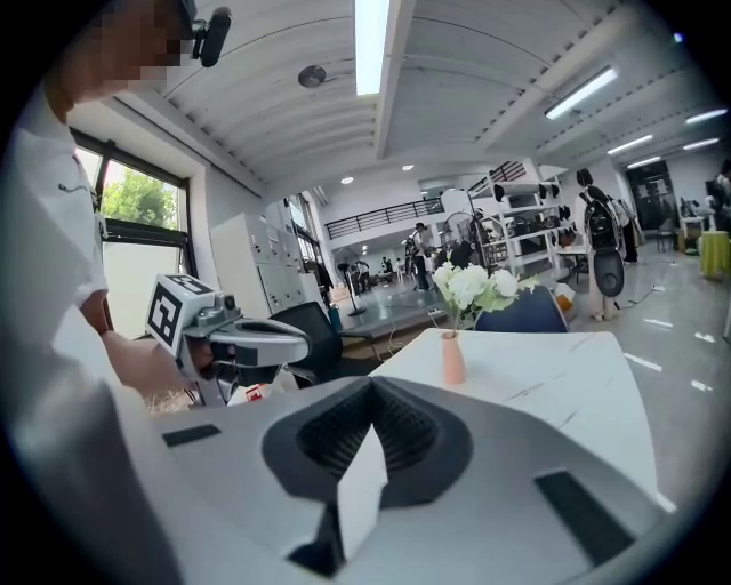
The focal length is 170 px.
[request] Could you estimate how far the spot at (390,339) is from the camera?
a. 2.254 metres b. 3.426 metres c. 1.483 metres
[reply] a. 2.254 metres
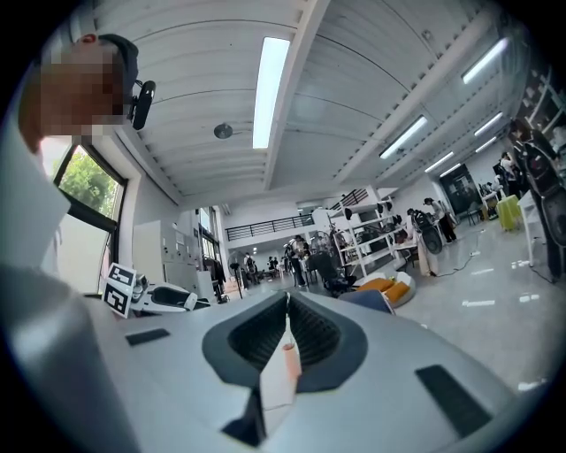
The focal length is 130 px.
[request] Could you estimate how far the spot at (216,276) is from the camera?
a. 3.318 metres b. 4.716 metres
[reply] a. 3.318 metres
